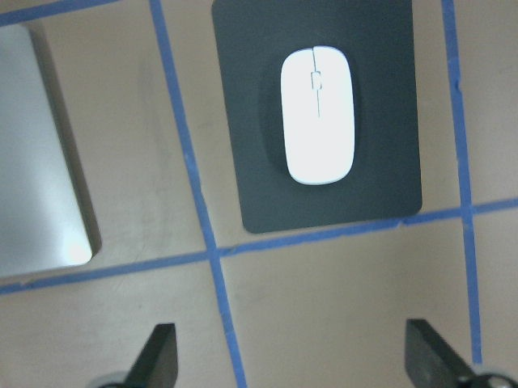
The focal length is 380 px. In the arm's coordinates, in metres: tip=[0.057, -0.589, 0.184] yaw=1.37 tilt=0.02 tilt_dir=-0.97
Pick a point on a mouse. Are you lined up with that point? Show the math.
Mouse: pixel (317, 103)
Where the gripper would land: (277, 229)
Gap right in the picture ~ 0.034 m
Gap up in the picture ~ 0.111 m
Picture right, in the arm's axes = (cos(yaw), sin(yaw)) = (cos(1.37), sin(1.37)) = (0.199, 0.980)
Picture up, in the arm's axes = (-sin(yaw), cos(yaw)) = (-0.980, 0.199)
Move = gap right * picture right + gap up * picture up = 0.034 * (0.199, 0.980) + 0.111 * (-0.980, 0.199) = (-0.102, 0.055) m
Goal = tip + move = (0.057, -0.589) + (-0.102, 0.055) = (-0.045, -0.534) m
Length of the move = sqrt((-0.102)**2 + 0.055**2) = 0.116 m
Lined up (within 0.02 m)? 0.116 >= 0.02, so no
